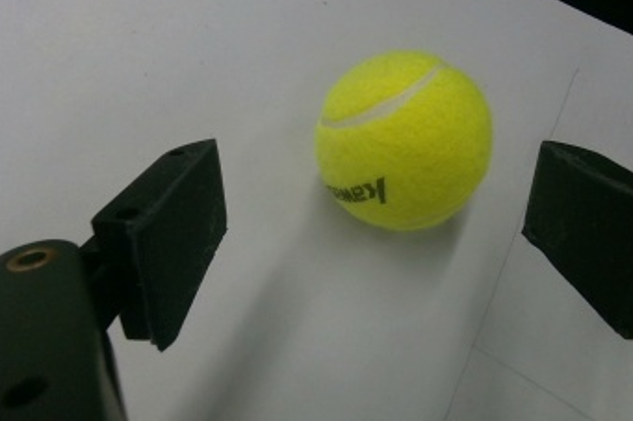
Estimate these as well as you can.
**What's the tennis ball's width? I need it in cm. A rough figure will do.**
6 centimeters

